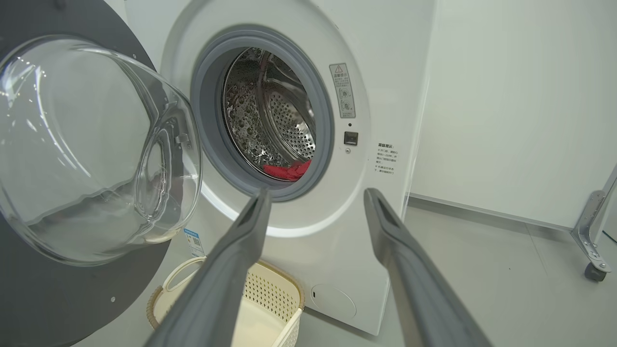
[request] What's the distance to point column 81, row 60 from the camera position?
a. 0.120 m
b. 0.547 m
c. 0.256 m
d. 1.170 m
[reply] c.
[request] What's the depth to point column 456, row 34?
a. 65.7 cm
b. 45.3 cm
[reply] a.
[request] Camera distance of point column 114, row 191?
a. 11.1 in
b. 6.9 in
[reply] a.
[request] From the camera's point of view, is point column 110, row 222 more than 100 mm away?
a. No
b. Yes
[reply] b.
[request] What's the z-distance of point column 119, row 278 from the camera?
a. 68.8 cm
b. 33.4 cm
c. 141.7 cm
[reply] b.
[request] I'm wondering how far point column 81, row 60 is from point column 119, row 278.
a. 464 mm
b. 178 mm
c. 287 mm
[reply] c.
